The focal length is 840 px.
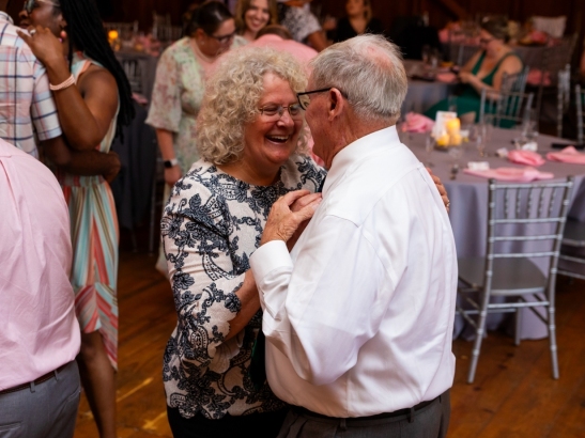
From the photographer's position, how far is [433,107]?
6663mm

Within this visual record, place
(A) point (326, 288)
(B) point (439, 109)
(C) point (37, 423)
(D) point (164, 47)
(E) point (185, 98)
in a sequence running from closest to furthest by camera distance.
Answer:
1. (A) point (326, 288)
2. (C) point (37, 423)
3. (E) point (185, 98)
4. (B) point (439, 109)
5. (D) point (164, 47)

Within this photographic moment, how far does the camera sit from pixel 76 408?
196 cm

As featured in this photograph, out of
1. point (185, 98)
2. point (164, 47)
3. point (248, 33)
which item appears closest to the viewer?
point (185, 98)

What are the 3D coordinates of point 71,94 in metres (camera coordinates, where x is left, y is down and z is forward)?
(0.65, -0.37, 2.44)

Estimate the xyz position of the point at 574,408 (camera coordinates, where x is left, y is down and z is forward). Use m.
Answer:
(-1.25, 0.84, 3.77)

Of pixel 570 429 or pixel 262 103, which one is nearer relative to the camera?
pixel 262 103

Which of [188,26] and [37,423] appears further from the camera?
[188,26]

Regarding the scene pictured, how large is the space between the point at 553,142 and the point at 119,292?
9.16ft

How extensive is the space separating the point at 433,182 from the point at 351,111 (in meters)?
0.29

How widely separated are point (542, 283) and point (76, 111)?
2.53m

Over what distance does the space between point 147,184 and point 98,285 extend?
2953mm

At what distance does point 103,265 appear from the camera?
2.74m

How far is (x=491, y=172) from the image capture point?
4.41 meters

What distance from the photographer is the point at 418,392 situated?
1.62 m

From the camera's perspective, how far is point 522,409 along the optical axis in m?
3.75

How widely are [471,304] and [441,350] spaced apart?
3114mm

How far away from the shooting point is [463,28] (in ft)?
33.2

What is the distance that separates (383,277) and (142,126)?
4.24 m

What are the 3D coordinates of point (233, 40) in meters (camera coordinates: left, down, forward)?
(0.32, -0.98, 4.58)

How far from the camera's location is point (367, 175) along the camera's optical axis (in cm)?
155

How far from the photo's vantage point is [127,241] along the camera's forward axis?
5715mm

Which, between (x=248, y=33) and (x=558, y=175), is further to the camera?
(x=248, y=33)
